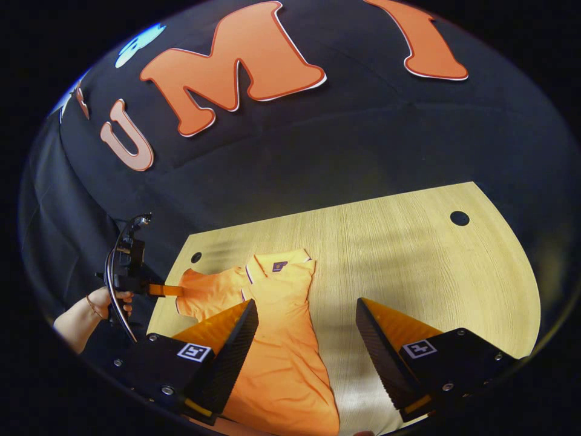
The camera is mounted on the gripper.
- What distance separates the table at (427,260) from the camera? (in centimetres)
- 32.9 cm
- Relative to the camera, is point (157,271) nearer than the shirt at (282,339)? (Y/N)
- N
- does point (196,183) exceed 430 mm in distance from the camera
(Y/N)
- Y
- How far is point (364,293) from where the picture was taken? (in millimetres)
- 340 mm
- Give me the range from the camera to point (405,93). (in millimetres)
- 249 mm
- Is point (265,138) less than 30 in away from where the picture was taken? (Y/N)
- Y
